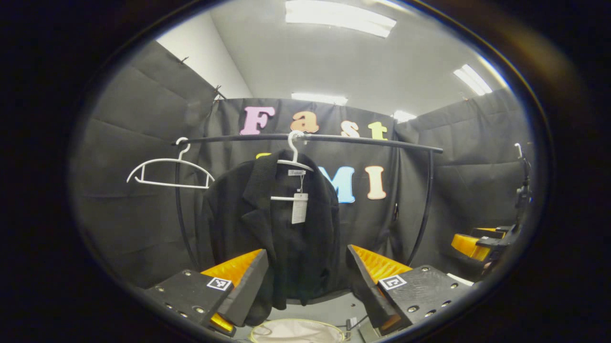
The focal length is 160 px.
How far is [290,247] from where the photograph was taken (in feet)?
1.195

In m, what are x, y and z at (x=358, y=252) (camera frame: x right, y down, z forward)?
(0.054, 0.089, 0.127)

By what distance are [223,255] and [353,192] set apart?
40.61 inches

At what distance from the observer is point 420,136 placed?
3.021 ft

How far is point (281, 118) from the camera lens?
1.171 m

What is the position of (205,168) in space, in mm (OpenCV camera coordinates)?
(-786, -49, 1016)

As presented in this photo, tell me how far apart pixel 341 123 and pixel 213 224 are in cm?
124.7

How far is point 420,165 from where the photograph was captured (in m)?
0.928

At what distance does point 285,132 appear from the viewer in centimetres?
116.6

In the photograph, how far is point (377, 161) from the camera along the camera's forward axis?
117.3 cm

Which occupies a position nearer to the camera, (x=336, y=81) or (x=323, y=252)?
(x=323, y=252)

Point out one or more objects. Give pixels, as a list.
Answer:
- white hanger (295,163)

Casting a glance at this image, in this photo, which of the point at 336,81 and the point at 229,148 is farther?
the point at 336,81

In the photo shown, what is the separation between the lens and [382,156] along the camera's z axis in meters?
1.180

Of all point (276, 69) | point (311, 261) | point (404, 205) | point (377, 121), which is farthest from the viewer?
point (276, 69)

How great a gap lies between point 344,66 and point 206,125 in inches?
83.17

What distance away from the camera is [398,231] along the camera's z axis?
3.282ft

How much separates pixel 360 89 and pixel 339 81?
1.425 ft
